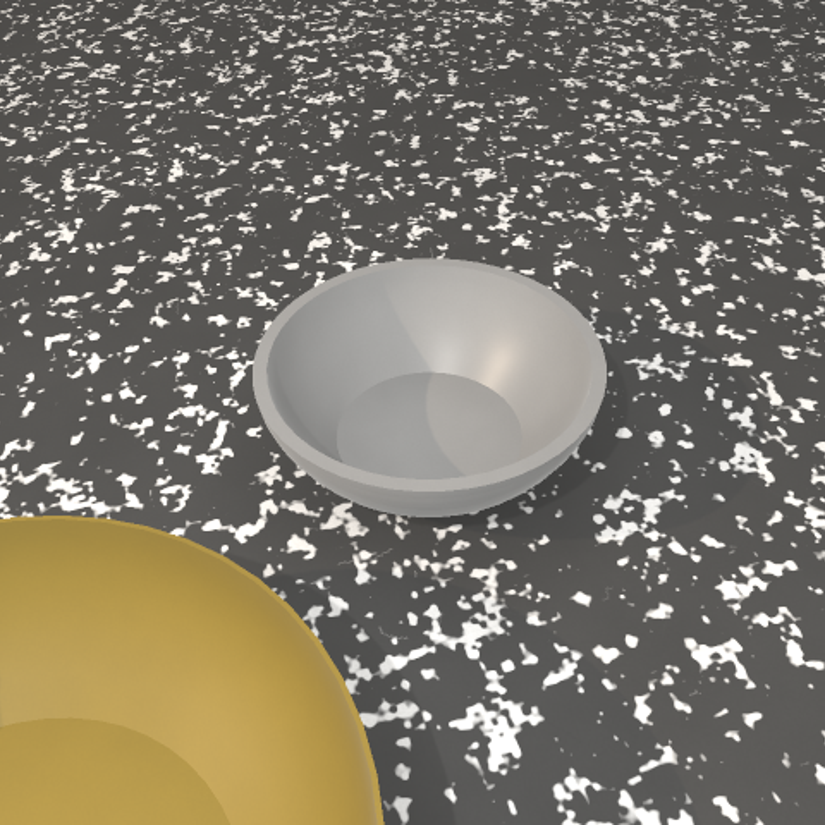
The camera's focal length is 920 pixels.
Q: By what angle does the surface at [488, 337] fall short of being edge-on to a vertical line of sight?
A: ~36 deg.
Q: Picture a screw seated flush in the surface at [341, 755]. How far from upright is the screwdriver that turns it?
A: ~66 deg.
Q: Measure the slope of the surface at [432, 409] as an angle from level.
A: ~0 deg.
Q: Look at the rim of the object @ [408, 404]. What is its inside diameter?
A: ~102 mm.
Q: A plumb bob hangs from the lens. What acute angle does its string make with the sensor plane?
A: ~44 deg.
